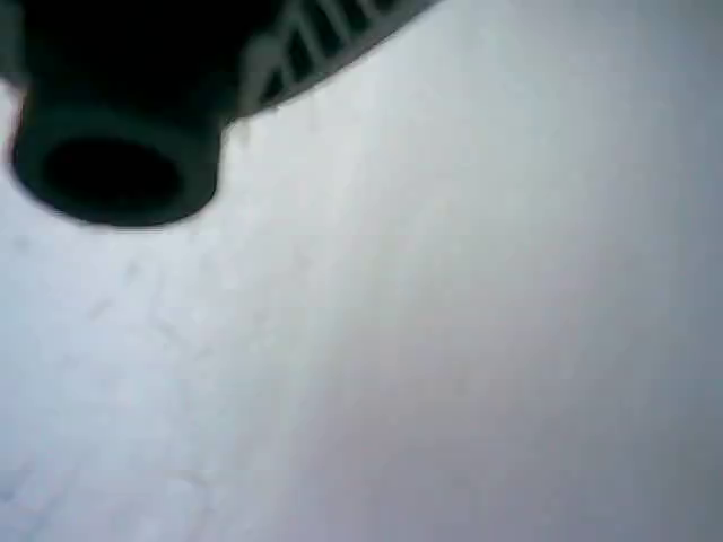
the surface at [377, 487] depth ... 236 millimetres
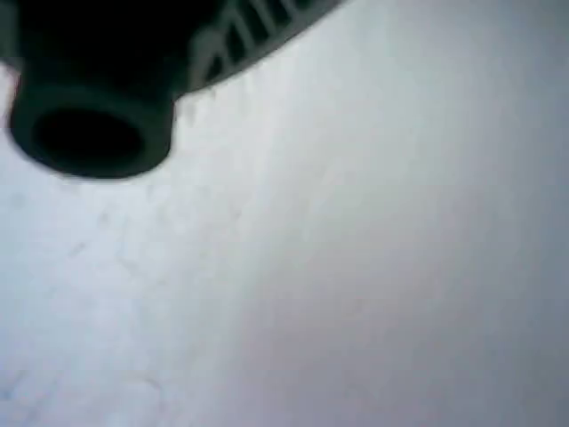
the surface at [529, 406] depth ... 255 millimetres
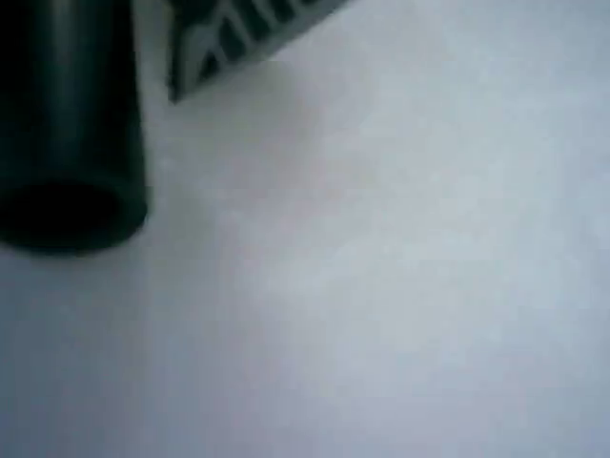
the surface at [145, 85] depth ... 131 millimetres
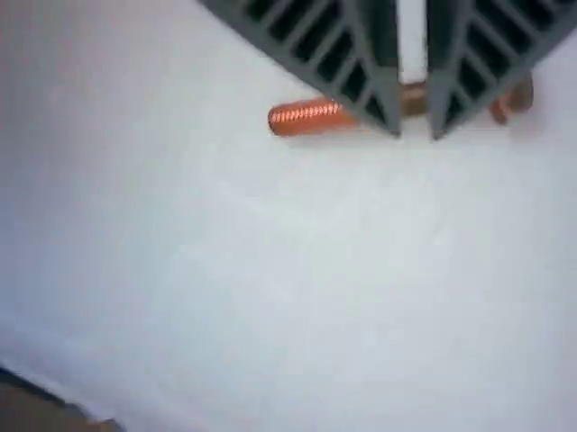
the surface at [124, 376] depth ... 216 millimetres
